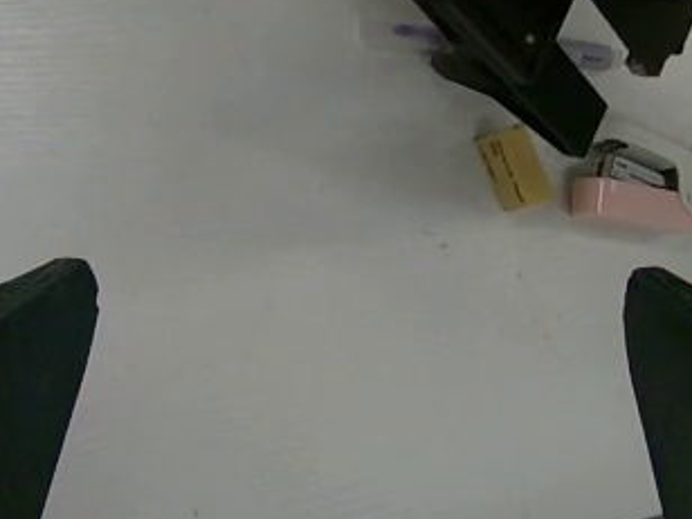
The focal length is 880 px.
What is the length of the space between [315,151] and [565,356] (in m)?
0.132

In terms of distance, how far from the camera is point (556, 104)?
0.904 ft

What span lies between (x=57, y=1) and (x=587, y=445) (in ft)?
0.866

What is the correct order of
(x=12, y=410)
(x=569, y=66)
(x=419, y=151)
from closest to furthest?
1. (x=12, y=410)
2. (x=569, y=66)
3. (x=419, y=151)

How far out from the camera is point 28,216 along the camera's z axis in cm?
29.3

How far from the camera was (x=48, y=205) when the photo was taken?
0.295 metres

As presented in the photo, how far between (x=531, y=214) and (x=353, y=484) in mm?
127

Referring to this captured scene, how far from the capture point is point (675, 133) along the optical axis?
0.386m

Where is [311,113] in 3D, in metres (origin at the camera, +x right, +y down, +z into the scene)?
(-0.013, -0.055, 0.329)

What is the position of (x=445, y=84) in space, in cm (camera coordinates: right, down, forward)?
(4.0, -7.1, 34.9)

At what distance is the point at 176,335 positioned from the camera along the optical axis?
307 millimetres

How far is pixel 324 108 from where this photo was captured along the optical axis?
330 millimetres

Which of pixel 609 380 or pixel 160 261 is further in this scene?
pixel 609 380

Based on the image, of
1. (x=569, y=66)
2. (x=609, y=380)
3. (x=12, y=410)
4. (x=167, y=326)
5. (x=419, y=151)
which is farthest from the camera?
(x=609, y=380)

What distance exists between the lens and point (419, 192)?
34.1 centimetres

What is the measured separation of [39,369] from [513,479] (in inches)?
9.89

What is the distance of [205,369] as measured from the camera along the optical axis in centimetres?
31.0

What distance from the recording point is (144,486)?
30.1cm

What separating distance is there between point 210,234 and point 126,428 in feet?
0.230

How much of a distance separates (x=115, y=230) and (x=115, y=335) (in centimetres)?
3.5

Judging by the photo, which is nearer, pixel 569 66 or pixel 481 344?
pixel 569 66

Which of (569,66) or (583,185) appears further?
(583,185)

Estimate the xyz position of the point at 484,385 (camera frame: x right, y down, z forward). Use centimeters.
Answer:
(5.4, 4.8, 34.5)
